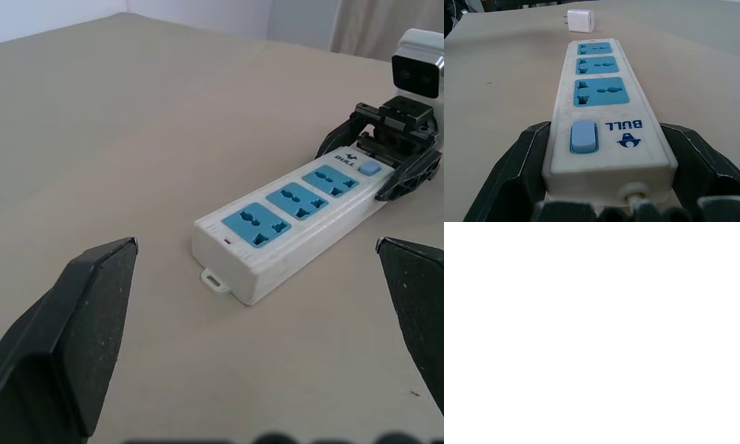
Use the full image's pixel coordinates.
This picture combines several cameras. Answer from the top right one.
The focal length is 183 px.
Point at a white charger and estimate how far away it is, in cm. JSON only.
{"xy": [580, 21], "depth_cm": 33.9}
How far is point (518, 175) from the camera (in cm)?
5.8
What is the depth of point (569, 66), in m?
0.151
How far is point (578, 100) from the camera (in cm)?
11.3
